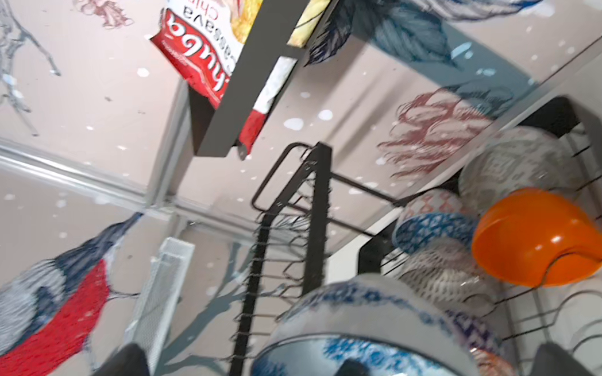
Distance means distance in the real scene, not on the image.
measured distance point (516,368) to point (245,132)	36.9 cm
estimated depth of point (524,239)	36.7 cm
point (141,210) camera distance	87.4 cm
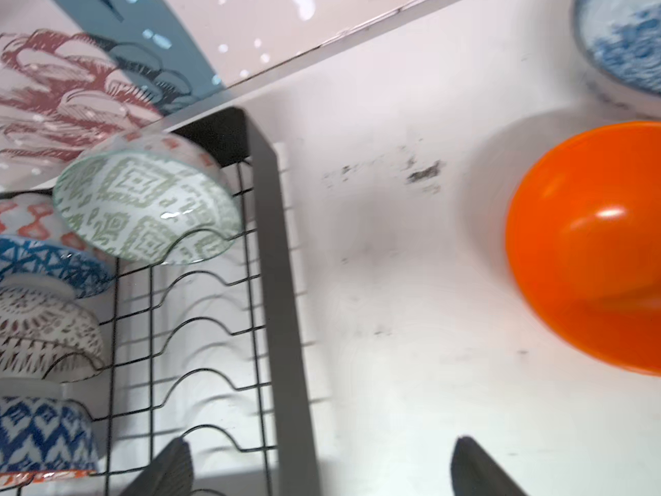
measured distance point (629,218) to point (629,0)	13.6 cm
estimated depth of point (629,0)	22.7 cm
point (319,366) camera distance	24.4 cm
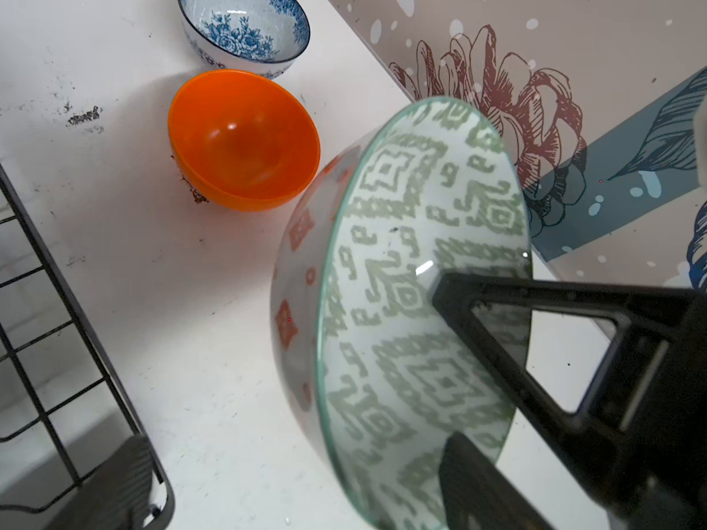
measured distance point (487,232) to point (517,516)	11.0 cm
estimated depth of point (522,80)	45.7 cm
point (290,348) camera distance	10.2 cm
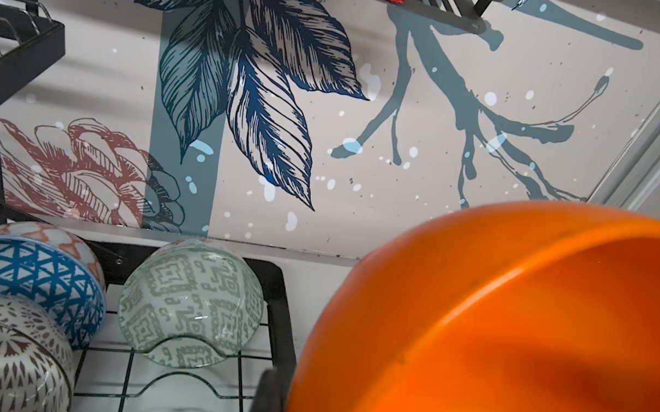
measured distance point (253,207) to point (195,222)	8.1 cm
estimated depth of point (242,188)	48.5 cm
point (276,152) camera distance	47.1 cm
